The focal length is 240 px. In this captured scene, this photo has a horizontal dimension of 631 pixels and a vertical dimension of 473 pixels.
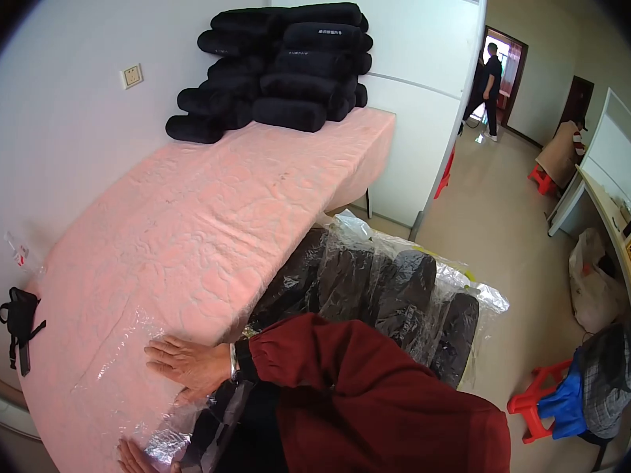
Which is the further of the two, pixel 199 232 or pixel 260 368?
pixel 199 232

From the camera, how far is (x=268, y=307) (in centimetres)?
47.7

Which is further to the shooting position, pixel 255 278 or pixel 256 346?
pixel 255 278

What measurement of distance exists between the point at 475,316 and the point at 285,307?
1.645ft

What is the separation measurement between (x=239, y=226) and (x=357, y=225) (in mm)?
338

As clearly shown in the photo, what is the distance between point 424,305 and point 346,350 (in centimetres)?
29.1

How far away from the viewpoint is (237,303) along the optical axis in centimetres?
40.2

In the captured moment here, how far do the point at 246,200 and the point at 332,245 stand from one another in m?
0.248

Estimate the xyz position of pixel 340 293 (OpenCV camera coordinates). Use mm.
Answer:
(54, 122, 510)

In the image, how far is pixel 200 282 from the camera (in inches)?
16.76

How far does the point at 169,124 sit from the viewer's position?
0.781 m

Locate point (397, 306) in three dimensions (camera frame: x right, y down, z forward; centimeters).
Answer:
(17.2, 14.5, 47.1)

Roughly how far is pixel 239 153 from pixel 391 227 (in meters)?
1.017

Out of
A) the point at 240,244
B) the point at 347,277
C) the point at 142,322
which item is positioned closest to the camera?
the point at 142,322

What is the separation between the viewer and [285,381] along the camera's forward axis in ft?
0.977

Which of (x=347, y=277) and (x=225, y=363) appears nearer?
(x=225, y=363)

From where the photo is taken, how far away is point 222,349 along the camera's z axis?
0.311 metres

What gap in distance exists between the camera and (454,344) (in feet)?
1.540

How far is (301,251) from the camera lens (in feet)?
1.974

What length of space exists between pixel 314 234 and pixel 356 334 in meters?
0.374

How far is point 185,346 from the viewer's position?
12.75 inches

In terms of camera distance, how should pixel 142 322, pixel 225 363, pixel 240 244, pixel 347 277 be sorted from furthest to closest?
pixel 347 277, pixel 240 244, pixel 142 322, pixel 225 363

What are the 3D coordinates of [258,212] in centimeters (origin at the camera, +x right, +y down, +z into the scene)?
(-13.0, -5.5, 54.8)
